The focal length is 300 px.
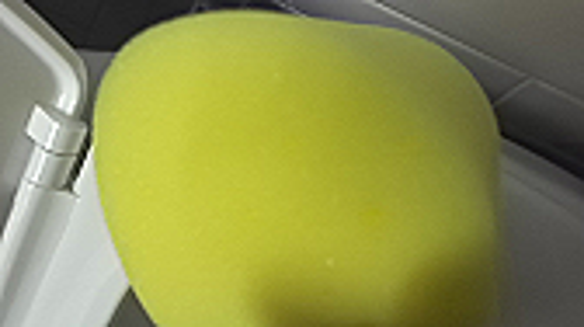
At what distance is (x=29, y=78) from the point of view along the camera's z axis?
177mm

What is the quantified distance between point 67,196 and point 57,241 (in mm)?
36

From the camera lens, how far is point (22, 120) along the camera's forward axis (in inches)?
7.17

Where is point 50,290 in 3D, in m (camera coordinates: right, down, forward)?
(-0.167, 0.089, 0.216)

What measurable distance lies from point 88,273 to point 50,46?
0.487ft

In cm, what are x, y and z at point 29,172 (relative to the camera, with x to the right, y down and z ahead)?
(-16.0, 0.4, 19.0)

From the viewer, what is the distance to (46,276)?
215 mm

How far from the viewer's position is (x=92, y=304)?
0.215 metres

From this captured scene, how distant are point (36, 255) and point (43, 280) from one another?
21mm

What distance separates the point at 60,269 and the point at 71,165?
0.077 metres

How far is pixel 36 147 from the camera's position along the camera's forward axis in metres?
0.188

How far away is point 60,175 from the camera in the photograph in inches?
7.71

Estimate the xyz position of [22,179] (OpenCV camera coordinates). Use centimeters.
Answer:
(-16.7, 0.8, 19.3)

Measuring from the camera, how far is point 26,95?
0.179 metres

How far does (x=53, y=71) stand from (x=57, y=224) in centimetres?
10.1

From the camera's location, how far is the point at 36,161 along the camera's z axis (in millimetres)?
188

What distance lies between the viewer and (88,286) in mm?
213

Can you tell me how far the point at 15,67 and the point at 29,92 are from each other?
1.4cm
